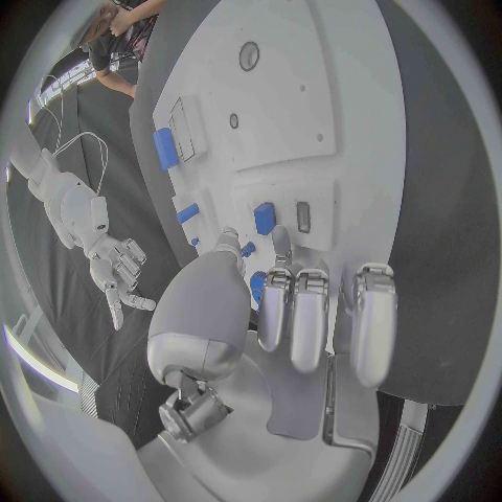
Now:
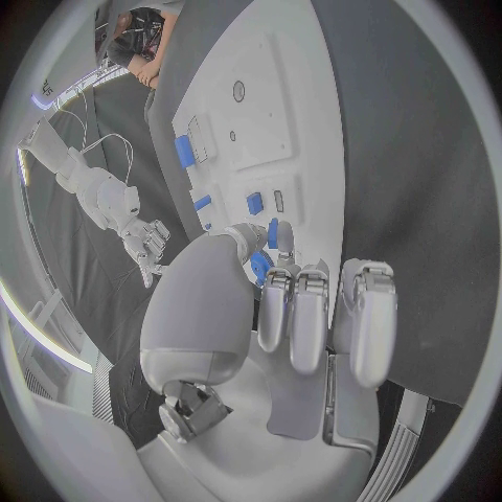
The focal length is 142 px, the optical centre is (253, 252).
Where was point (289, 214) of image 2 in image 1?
[318, 237]
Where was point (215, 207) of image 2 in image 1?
[205, 220]
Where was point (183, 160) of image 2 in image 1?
[164, 159]
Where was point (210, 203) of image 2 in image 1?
[198, 214]
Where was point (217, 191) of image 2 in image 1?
[206, 199]
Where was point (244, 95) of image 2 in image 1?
[257, 61]
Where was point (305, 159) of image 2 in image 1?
[351, 160]
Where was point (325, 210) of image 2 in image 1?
[369, 234]
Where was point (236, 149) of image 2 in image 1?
[239, 139]
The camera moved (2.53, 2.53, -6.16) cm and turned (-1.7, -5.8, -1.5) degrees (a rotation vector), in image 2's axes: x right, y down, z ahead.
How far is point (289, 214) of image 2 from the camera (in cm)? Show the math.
Same point in image 1: (318, 237)
Lens distortion: too large to triangulate
Depth by eye ~ 17.7 cm
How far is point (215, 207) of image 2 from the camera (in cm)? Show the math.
Same point in image 1: (205, 220)
Lens distortion: too large to triangulate
Depth by eye ~ 29.2 cm
